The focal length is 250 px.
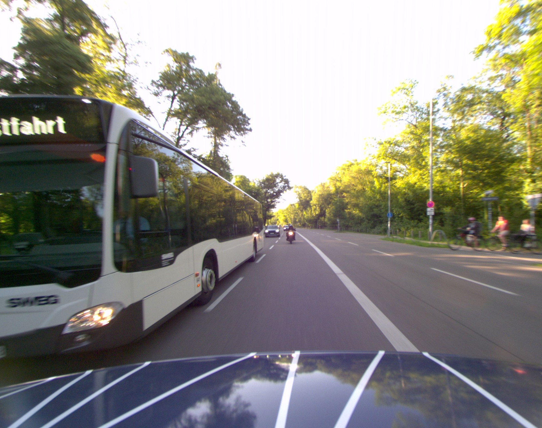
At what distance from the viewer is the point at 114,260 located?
278 centimetres

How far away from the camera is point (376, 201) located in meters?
35.9

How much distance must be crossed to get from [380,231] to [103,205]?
111ft

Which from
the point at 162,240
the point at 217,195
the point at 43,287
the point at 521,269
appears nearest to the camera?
the point at 43,287

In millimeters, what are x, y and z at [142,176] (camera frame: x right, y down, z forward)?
(-1389, -402, 2955)

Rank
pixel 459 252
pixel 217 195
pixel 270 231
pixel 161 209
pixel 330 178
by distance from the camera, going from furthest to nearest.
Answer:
pixel 330 178 → pixel 270 231 → pixel 459 252 → pixel 217 195 → pixel 161 209

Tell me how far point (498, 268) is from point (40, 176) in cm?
1097

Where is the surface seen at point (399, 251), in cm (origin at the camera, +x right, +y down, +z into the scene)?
(687, 198, 1245)

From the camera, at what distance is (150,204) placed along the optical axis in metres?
3.01

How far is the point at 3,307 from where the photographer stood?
265cm

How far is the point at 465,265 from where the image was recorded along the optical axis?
7939 mm

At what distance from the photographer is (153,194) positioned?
10.2 feet

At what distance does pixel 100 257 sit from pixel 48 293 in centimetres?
61

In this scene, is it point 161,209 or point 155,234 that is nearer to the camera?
point 161,209

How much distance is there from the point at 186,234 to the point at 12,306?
2067mm

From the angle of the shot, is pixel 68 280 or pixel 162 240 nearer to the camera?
pixel 68 280

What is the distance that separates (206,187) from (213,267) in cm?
175

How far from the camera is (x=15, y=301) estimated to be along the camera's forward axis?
8.92ft

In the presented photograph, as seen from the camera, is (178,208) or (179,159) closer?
(178,208)

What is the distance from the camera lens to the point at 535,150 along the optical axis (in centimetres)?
2164

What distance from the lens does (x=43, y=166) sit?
281 cm

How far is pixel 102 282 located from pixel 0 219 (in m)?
2.71

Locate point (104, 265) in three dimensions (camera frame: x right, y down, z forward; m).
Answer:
(-1.64, 0.52, 2.68)
